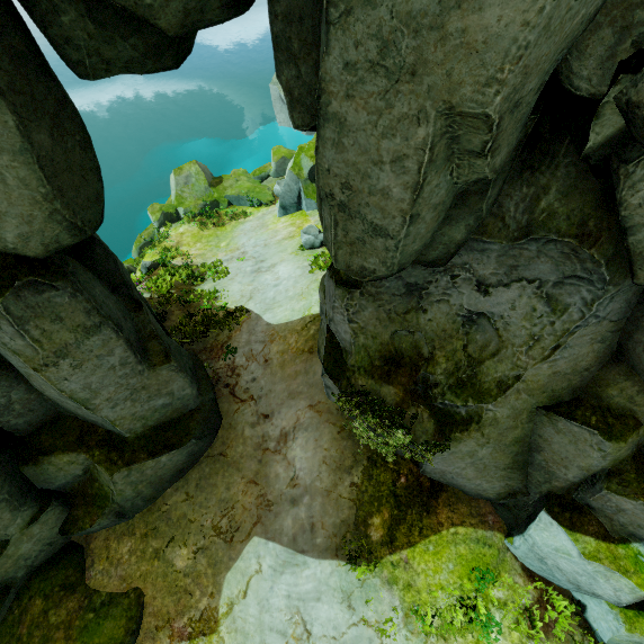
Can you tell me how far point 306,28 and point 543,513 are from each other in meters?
8.69

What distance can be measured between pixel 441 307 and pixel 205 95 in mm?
79917

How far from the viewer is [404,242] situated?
15.1 feet

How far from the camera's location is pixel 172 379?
376 inches

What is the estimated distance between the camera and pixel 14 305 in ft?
20.7

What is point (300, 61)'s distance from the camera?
4.45 m

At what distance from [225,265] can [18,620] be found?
44.7ft

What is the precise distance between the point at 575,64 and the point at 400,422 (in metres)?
5.74

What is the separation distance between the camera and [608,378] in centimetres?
609

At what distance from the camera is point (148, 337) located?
8949mm

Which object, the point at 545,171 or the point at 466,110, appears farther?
the point at 545,171

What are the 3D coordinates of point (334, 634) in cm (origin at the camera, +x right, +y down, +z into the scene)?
(29, 740, 855)

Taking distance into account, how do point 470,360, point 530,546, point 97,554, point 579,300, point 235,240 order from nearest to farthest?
1. point 579,300
2. point 470,360
3. point 530,546
4. point 97,554
5. point 235,240

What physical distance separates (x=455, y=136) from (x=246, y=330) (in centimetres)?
1036

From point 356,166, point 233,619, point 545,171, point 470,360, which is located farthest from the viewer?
point 233,619

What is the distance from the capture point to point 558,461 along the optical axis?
665 centimetres

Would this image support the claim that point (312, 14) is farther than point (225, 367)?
No

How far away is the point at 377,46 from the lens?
9.78ft

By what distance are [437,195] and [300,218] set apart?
15.7 m

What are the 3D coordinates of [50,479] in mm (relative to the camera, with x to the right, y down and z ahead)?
(-7061, 4074, 9096)

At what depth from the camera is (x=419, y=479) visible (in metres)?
8.19

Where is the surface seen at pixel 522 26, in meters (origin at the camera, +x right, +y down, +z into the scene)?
(1.33, -1.97, 2.45)

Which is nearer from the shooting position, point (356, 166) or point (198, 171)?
point (356, 166)
